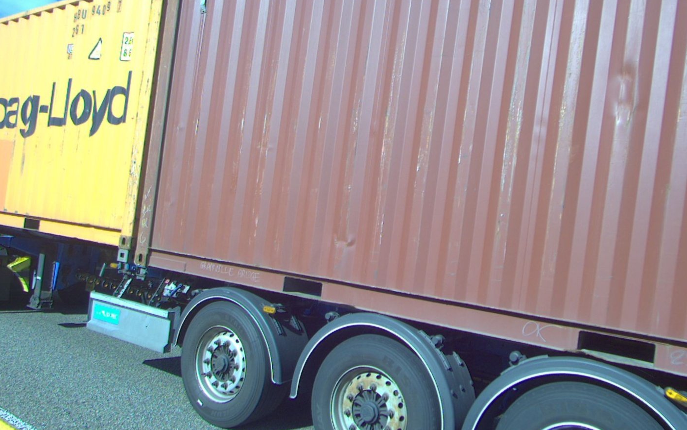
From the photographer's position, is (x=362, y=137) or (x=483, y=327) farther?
(x=362, y=137)

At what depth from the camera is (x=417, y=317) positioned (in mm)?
2959

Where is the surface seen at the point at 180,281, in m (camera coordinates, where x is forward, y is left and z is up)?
(4.53, 1.49, -0.59)

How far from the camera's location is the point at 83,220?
525 cm

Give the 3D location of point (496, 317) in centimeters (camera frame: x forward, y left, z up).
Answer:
(270, -89, -57)

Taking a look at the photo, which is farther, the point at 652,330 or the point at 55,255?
the point at 55,255

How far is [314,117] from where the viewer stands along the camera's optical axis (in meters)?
3.61

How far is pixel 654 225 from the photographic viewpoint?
92.3 inches

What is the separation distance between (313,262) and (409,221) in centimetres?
79

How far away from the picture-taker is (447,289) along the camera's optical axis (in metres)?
2.87

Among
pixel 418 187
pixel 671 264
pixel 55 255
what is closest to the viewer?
pixel 671 264

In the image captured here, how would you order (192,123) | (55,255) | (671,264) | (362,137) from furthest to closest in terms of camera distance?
(55,255) > (192,123) > (362,137) > (671,264)

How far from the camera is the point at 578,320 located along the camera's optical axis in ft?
8.35

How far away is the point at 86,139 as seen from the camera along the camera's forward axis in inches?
211

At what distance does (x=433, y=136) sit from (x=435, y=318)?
1.10 m

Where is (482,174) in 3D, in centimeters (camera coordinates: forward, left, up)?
(281, -82, 23)

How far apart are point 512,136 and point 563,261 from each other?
2.47ft

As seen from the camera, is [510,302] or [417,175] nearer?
[510,302]

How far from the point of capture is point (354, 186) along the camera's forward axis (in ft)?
11.1

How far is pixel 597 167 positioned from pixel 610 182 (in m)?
0.10

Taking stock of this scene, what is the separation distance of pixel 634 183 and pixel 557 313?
74 cm

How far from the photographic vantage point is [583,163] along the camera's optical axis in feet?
8.26

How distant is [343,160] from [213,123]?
144cm
